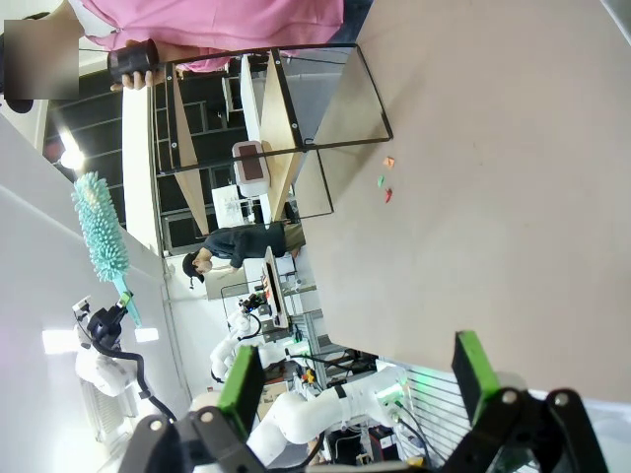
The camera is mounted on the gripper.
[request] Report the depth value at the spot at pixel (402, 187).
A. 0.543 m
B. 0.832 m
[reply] A.
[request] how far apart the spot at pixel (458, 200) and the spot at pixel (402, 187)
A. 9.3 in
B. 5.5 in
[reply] B.
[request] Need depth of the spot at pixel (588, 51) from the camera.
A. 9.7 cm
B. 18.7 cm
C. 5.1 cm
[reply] B.
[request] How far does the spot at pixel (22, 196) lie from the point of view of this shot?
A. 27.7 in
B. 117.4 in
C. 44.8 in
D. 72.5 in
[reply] D.
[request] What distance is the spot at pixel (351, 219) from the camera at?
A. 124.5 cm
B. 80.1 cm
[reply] B.
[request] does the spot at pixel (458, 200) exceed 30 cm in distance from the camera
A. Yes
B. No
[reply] A.
